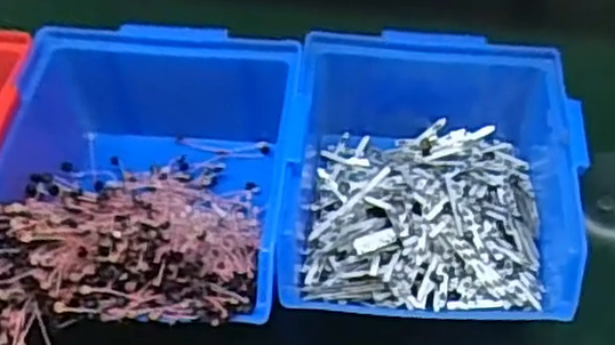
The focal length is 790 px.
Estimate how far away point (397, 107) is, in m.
0.330
